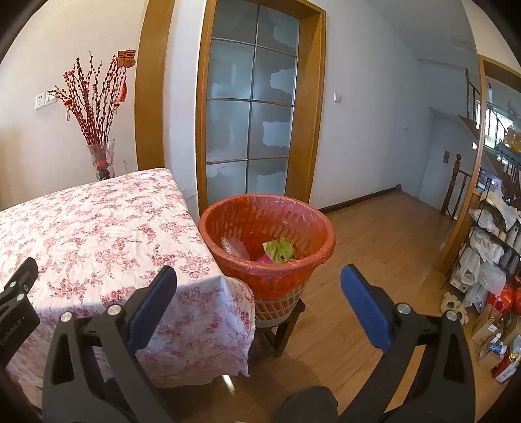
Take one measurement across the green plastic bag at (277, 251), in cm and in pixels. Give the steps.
Actual size: about 7.6 cm
Endpoints: (266, 254), (294, 247)
Apparent size = sqrt((294 - 266)^2 + (254 - 247)^2) = 29 px
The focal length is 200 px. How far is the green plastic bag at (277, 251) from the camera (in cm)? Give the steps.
Depth = focal length * actual size / apparent size = 200 * 7.6 / 29 = 52.4 cm
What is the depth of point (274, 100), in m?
1.57
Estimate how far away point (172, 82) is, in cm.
86.9
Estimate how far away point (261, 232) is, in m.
0.57
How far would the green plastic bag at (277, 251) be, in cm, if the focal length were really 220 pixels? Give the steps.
Depth = focal length * actual size / apparent size = 220 * 7.6 / 29 = 57.7 cm
